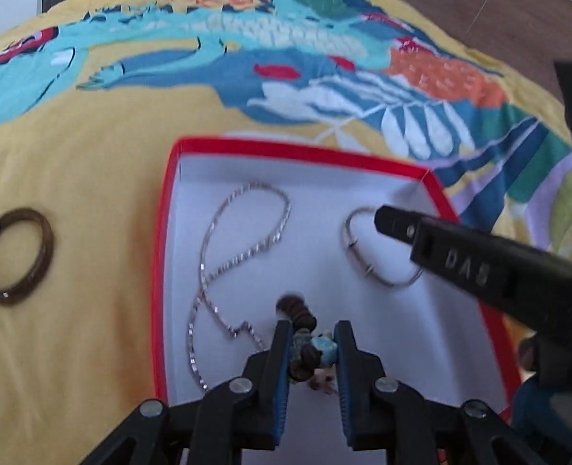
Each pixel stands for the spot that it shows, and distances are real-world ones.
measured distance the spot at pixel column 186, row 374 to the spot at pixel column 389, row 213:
14.3 centimetres.
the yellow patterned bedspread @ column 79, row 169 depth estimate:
18.8 centimetres.
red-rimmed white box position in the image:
column 165, row 236
